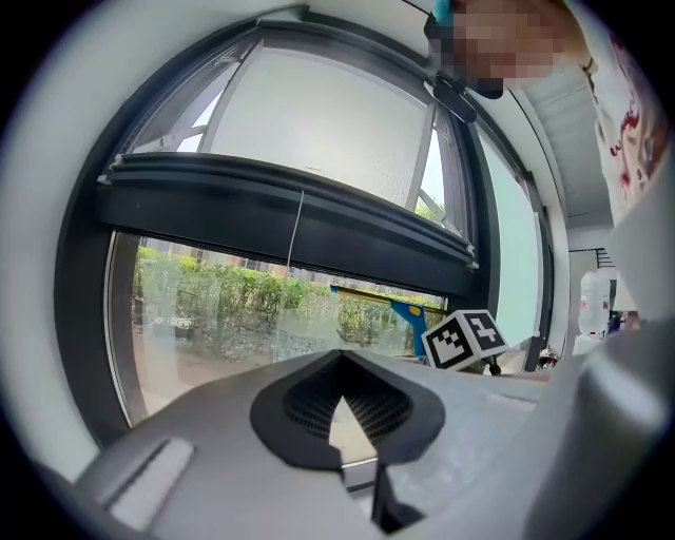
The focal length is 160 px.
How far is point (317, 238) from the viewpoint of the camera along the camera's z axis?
221 mm

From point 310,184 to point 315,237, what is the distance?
7.7 cm

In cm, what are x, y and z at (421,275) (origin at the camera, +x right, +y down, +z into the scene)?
(15.4, 0.8, 28.0)

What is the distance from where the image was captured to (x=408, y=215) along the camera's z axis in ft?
0.84

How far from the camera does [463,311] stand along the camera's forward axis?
0.535 ft

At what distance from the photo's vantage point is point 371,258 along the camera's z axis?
0.25 meters

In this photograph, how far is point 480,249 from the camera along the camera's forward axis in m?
0.32

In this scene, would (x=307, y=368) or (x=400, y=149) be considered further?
(x=400, y=149)

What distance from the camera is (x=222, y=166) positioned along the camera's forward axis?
16.7 cm

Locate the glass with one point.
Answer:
(223, 307)

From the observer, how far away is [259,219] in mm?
196

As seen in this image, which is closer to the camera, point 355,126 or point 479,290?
point 479,290

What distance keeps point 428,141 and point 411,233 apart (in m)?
0.57

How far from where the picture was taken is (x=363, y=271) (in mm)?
242

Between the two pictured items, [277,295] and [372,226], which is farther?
[277,295]

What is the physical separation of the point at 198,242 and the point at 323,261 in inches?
7.21

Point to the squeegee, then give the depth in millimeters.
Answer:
[408,313], 293 millimeters

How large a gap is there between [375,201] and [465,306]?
1.171 feet

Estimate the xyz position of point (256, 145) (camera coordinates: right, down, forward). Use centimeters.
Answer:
(-22.1, -34.0, 33.1)
